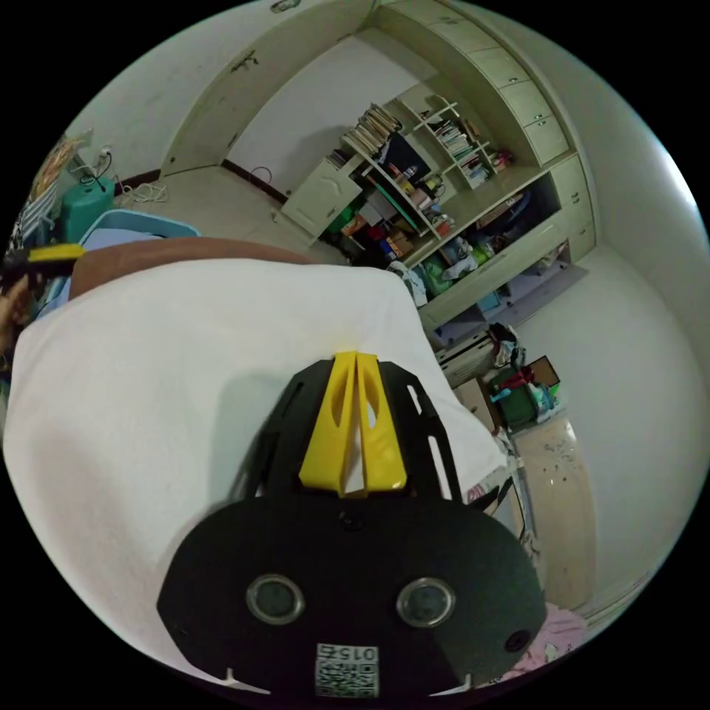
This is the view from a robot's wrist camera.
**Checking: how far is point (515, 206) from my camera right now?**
194 cm

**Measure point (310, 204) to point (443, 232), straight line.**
176 cm

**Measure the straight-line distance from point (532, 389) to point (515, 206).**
253 cm

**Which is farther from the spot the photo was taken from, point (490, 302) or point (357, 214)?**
point (490, 302)

